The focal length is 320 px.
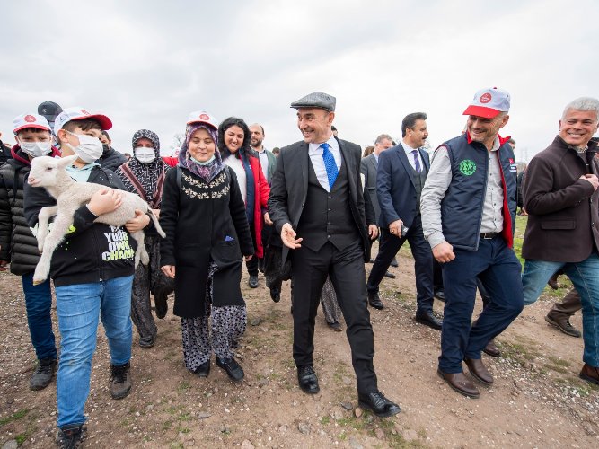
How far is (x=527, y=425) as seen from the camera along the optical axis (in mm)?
2696

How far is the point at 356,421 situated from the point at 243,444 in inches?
35.5

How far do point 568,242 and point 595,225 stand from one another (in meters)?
0.34

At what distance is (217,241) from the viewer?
114 inches

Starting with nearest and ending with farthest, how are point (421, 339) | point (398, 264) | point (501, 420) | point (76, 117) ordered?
point (76, 117) → point (501, 420) → point (421, 339) → point (398, 264)

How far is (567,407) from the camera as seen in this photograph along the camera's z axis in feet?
9.71

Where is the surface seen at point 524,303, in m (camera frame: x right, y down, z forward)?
(2.17, 0.77, 3.18)

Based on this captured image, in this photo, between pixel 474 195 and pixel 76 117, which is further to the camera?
pixel 474 195

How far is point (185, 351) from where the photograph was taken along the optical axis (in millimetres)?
3125

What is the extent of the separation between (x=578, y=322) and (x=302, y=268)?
4.55 meters

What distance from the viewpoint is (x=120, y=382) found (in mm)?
2843

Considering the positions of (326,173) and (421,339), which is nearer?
(326,173)

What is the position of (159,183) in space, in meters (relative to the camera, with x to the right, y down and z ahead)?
(-1.51, -0.44, 3.44)

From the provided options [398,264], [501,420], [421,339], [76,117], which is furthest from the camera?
[398,264]

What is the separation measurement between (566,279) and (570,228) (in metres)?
4.33

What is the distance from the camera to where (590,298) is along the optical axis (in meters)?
3.24

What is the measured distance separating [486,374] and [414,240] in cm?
176

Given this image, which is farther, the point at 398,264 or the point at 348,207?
the point at 398,264

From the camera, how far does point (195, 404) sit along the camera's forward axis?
2734 millimetres

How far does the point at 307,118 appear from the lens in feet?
9.02

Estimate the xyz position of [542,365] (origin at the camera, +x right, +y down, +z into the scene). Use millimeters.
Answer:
(2681, 1550, 3619)

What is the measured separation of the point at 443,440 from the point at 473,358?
105 centimetres

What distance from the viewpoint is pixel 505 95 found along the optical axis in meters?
2.77
